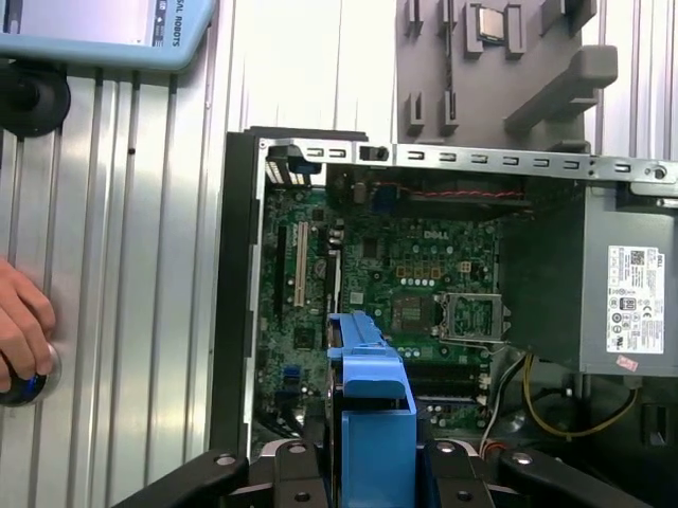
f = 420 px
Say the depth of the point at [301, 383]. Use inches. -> 17.0 inches.
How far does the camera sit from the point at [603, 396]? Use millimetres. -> 418 millimetres.
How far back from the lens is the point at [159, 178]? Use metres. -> 0.456 metres.
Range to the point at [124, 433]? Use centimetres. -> 44.5 centimetres.
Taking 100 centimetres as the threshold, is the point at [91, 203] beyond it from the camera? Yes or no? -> No.
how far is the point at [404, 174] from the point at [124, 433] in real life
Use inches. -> 15.6 inches.
